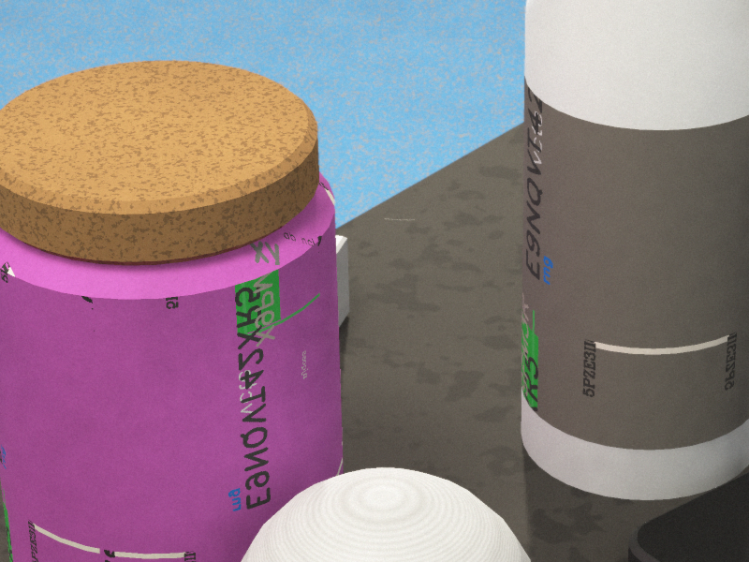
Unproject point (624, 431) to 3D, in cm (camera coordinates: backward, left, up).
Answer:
(-60.4, -6.2, -3.7)

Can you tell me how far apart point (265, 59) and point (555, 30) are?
1.822m

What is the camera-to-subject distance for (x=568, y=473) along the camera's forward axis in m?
0.618

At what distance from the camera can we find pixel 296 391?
0.531 meters

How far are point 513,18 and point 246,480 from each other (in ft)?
6.395

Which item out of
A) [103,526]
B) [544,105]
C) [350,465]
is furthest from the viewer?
[350,465]

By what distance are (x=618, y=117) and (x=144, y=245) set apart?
0.124 meters

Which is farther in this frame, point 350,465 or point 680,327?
point 350,465

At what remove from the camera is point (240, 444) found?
1.726 feet

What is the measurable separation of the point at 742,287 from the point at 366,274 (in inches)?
6.04

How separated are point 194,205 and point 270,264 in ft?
0.077

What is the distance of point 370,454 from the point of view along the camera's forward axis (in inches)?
24.94

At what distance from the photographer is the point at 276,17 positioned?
8.084 feet

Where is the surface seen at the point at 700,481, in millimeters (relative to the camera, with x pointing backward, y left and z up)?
(-614, -81, -50)

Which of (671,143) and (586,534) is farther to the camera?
(586,534)

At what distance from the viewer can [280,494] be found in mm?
539

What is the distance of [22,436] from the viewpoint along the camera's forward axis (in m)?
0.535

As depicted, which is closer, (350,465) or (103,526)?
(103,526)

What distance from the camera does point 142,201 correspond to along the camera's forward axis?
19.60 inches

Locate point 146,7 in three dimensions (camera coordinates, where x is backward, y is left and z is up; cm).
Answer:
(-249.4, 23.1, 27.8)

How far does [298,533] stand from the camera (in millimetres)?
497

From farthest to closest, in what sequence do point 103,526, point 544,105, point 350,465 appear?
point 350,465 → point 544,105 → point 103,526

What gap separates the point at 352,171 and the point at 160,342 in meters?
1.657
